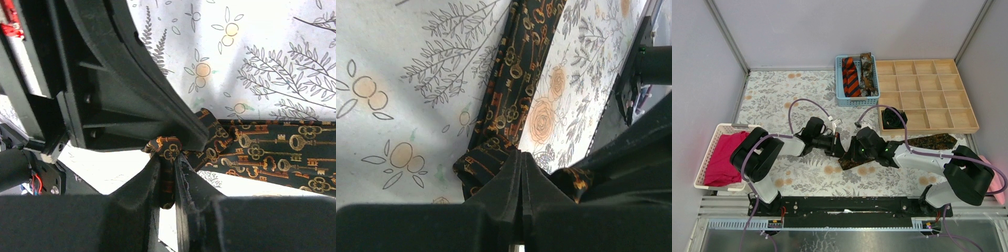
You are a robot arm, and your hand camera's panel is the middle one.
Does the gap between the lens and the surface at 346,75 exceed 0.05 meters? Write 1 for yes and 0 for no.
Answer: 1
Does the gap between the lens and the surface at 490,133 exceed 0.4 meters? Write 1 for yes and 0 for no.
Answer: 0
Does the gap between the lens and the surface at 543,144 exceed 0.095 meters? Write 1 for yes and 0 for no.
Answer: 1
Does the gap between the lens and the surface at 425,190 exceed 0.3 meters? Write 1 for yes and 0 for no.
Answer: 0
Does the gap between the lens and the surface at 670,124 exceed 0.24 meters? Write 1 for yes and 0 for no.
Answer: 0
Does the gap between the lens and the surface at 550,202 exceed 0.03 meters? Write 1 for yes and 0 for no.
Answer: 1
